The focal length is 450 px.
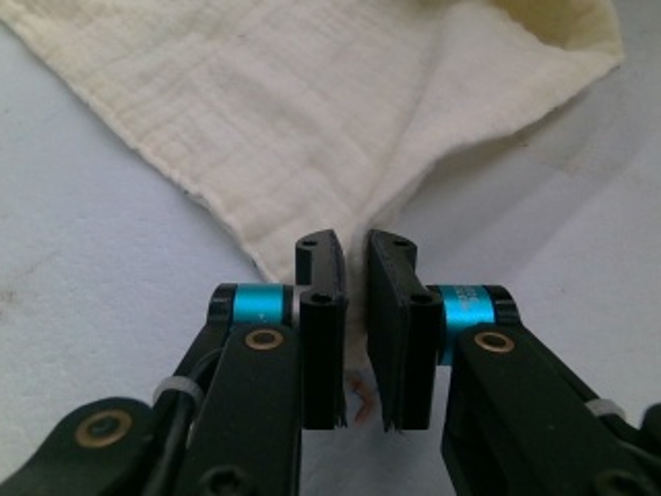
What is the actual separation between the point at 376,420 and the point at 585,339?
0.06 m

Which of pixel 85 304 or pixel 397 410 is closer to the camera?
pixel 397 410

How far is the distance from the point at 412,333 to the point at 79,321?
9.8 centimetres

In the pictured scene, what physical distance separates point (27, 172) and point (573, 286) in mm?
177

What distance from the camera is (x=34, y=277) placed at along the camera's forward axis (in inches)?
5.16

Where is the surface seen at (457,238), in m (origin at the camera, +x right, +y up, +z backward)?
(0.036, 0.003, -0.129)

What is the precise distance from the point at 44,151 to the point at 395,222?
0.13 meters

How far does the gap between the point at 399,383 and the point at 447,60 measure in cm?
12.4

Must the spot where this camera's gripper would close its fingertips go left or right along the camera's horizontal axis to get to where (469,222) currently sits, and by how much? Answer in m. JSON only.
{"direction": "right", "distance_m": 0.036}

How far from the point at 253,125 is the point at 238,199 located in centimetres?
3.2

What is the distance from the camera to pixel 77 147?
0.513ft

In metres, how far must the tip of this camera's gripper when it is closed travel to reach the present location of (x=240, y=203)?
0.05

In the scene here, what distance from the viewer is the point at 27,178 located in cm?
15.1

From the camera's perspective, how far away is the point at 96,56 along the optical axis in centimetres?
18.1

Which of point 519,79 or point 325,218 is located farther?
point 519,79

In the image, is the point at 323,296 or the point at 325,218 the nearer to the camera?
the point at 323,296

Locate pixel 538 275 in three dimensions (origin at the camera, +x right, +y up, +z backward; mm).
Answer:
(55, -7, -122)

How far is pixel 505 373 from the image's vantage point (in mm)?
62

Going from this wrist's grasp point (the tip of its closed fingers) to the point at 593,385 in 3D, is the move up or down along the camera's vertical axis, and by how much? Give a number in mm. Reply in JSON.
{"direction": "down", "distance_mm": 25}

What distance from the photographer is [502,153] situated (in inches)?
5.45

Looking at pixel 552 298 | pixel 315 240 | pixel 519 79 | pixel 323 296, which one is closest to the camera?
pixel 323 296

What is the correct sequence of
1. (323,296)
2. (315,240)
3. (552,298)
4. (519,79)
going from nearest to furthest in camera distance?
(323,296) < (315,240) < (552,298) < (519,79)

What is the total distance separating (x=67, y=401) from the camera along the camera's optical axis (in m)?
0.11

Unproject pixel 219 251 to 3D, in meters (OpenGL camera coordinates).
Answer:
(-0.033, -0.001, -0.132)

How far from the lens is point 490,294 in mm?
79

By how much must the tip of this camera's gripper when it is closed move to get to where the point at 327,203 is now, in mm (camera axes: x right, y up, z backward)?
(-5, 21, -19)

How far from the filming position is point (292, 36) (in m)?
0.18
